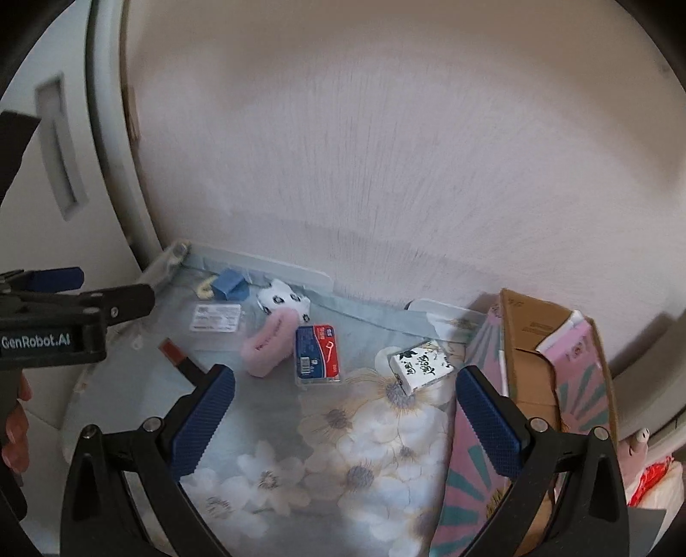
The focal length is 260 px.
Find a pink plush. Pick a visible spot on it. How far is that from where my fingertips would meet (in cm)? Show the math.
Where the fingertips would meet: pixel (342, 361), depth ≈ 12.9 cm
Pink plush: pixel (270, 347), depth ≈ 26.6 cm
Forward = object depth - fingertip depth = 26.6 - 12.9 = 13.7 cm
Right of the fingertips ≈ -7.5 cm
Down from the fingertips ≈ 2.4 cm
Straight-line distance = √(forward² + right² + down²) = √(13.7² + (-7.5)² + 2.4²) = 15.8 cm
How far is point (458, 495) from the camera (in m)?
0.165
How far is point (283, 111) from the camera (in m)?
0.201
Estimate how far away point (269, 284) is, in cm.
36.0
